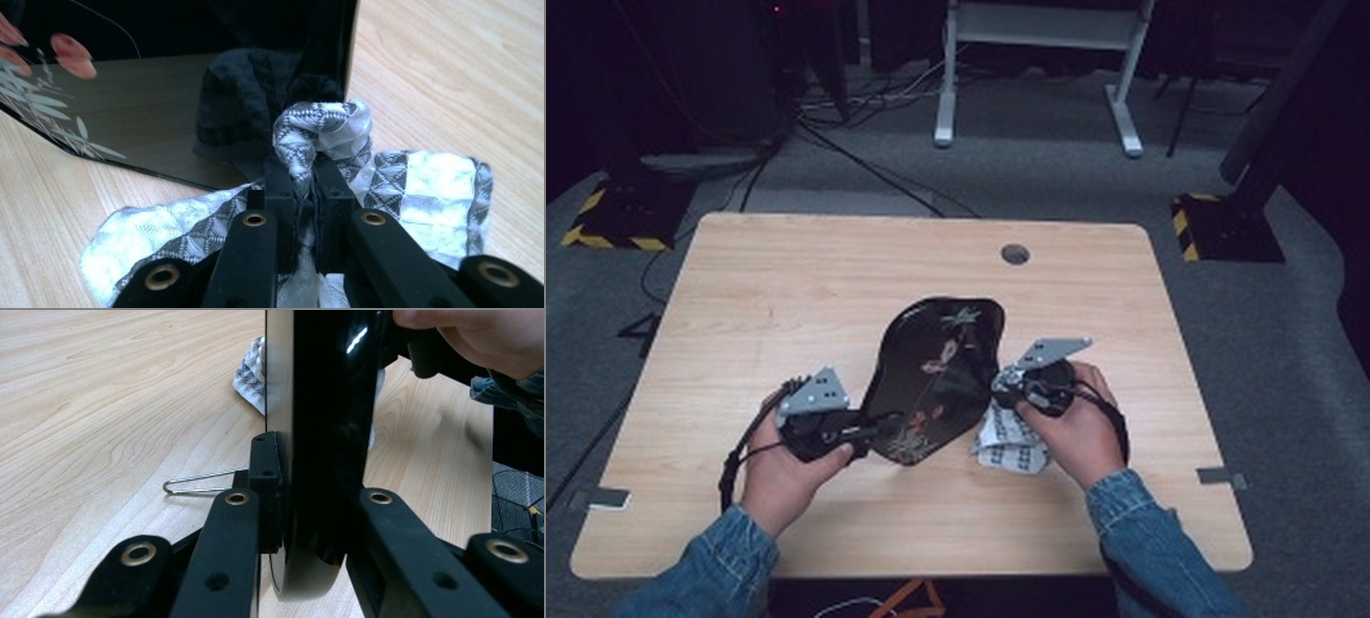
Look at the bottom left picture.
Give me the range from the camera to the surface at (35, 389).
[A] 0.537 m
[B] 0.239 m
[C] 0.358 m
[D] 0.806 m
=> [B] 0.239 m
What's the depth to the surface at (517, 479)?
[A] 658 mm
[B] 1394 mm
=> [B] 1394 mm
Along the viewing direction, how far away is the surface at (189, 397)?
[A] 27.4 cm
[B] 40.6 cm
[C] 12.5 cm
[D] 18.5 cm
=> [A] 27.4 cm
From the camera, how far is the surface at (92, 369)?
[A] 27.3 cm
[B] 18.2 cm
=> [A] 27.3 cm
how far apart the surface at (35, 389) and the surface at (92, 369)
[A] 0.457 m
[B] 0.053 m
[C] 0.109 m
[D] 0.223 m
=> [B] 0.053 m
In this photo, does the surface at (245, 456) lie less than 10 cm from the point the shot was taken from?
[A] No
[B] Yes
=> [A] No
